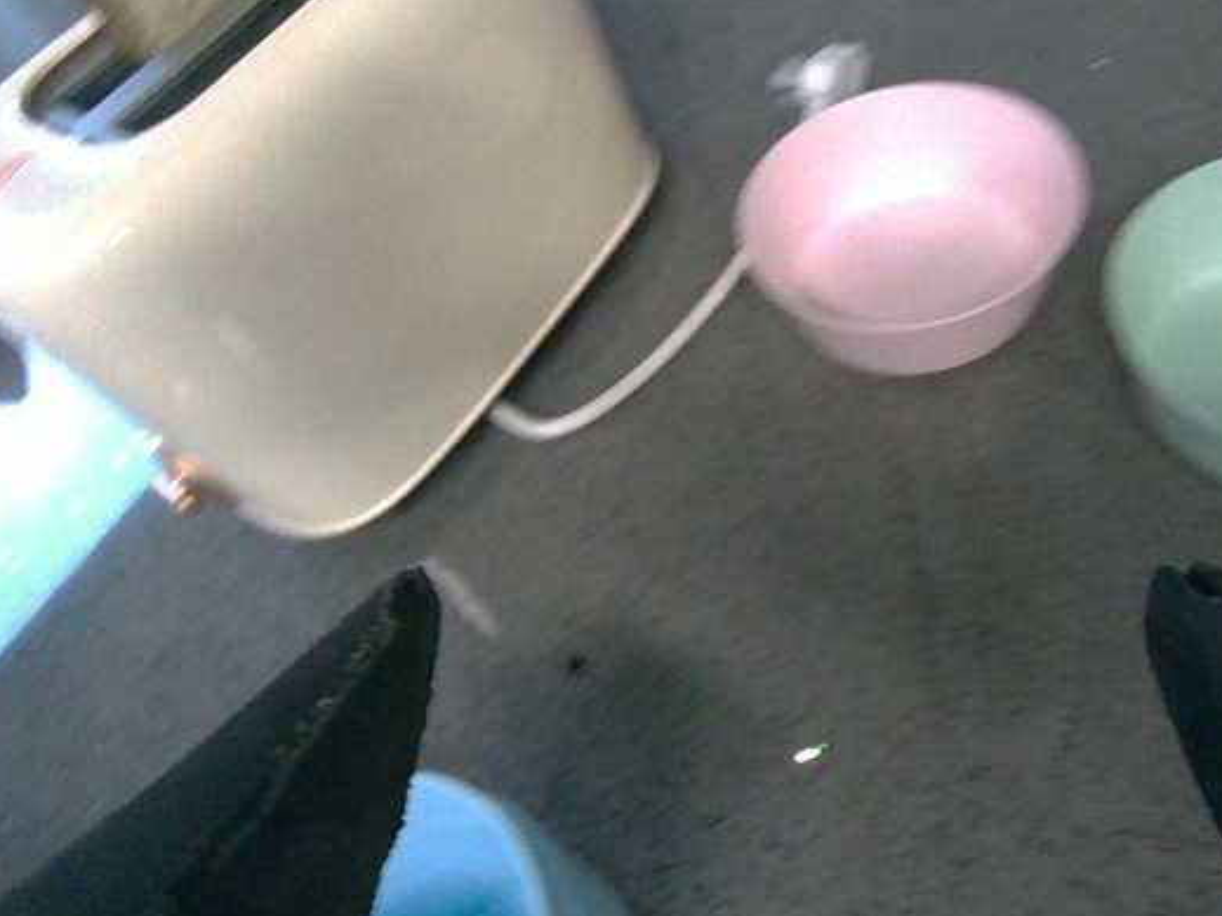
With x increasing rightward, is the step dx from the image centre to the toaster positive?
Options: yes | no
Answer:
no
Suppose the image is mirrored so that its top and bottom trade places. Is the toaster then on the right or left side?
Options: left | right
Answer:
left
